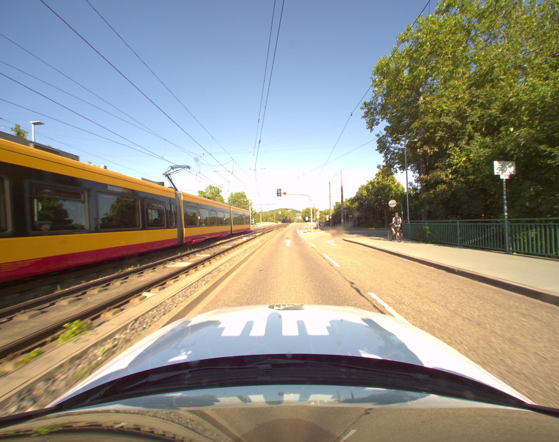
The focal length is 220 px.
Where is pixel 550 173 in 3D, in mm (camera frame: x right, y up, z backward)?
(9312, 1617, -7318)

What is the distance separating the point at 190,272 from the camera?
7031mm

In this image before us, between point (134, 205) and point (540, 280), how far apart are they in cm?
1567

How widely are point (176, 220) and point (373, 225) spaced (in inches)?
1644

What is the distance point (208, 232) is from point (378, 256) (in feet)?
39.4

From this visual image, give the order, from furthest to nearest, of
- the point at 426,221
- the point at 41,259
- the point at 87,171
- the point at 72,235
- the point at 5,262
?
the point at 426,221 → the point at 87,171 → the point at 72,235 → the point at 41,259 → the point at 5,262

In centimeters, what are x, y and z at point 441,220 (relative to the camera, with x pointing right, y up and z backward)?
(1073, 5, -1425)

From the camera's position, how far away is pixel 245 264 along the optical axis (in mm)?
8090

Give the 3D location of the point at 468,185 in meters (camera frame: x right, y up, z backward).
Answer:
(11.45, 2.09, -13.00)

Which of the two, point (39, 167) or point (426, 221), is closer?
point (39, 167)

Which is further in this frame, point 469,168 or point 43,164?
point 469,168

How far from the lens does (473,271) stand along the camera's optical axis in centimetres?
564

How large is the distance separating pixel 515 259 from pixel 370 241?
8.27 m

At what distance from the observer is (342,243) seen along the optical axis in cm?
1535

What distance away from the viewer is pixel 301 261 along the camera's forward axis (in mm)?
8568

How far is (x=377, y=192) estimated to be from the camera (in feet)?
136

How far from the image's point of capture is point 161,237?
10.4 meters

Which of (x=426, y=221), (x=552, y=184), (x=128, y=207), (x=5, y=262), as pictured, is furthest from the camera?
(x=426, y=221)

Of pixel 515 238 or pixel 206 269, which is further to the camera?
pixel 515 238

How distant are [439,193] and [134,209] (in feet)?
58.9

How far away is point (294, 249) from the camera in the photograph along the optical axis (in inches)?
484

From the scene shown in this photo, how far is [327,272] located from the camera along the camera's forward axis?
6553 millimetres

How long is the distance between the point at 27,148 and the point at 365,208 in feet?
154
